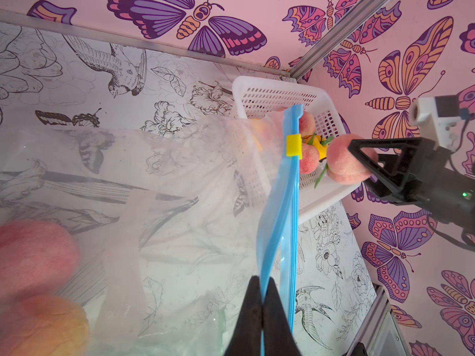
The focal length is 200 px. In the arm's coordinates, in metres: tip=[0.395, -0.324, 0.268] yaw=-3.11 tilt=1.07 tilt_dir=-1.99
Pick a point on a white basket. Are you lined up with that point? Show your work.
White basket: pixel (261, 95)
Spot straight below the gripper: (148, 279)
Gap right in the image ≈ 0.126 m
Gap up in the image ≈ 0.322 m
Image right, in the arm's axes = (cos(yaw), sin(yaw)) = (cos(-3.11), sin(-3.11)) = (-1.000, -0.032)
Image up, in the arm's axes = (-sin(yaw), cos(yaw)) = (0.032, -1.000)
Move = gap right · image right + gap up · image up = 0.126 · (-1.000, -0.032) + 0.322 · (0.032, -1.000) = (-0.116, -0.326) m
New position = tip + move = (0.395, -0.324) + (-0.116, -0.326) = (0.279, -0.650) m
Distance to move = √((-0.116)² + (-0.326)²) = 0.346 m
Lined up (within 0.02 m)? 0.346 ≥ 0.02, so no
